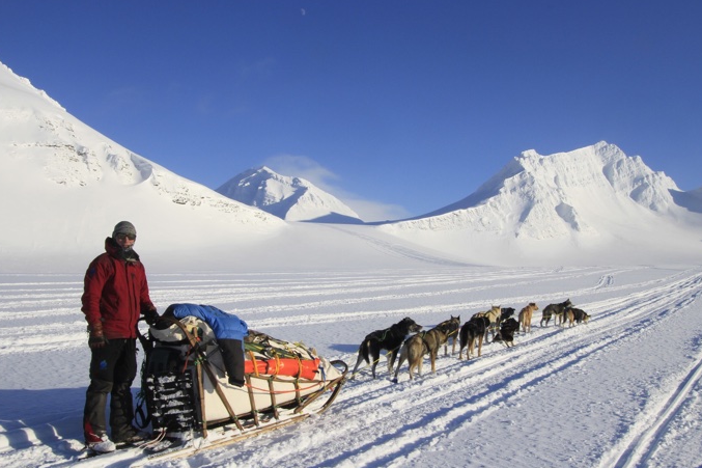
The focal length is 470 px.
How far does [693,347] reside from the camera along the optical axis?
918 centimetres

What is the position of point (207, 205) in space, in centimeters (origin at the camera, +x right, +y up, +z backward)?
(-1651, 321, -5458)

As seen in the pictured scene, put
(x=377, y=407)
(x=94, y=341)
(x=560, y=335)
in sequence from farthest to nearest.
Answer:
(x=560, y=335)
(x=377, y=407)
(x=94, y=341)

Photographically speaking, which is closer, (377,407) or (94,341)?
(94,341)

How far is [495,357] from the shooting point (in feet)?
26.8

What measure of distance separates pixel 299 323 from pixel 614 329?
7640mm

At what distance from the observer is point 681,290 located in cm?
2327

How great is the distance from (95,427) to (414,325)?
4.49 metres

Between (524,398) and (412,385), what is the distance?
1.40m

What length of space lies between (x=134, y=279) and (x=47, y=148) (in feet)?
166

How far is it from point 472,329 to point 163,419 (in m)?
5.50

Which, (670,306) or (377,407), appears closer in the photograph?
(377,407)

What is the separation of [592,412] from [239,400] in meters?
3.99

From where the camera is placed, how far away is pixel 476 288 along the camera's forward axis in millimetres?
22115

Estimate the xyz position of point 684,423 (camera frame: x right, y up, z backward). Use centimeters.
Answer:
(357, -203, -506)

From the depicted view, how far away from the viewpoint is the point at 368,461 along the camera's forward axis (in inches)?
159

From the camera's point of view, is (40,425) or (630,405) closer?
(40,425)

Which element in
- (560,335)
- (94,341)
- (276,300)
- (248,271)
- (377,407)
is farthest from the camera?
(248,271)

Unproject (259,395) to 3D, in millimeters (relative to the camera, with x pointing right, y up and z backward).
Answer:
(-882, -1566, -4573)

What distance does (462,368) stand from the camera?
288 inches

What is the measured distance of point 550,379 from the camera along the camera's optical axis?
22.4ft

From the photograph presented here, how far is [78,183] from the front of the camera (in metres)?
45.4

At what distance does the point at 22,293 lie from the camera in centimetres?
1461
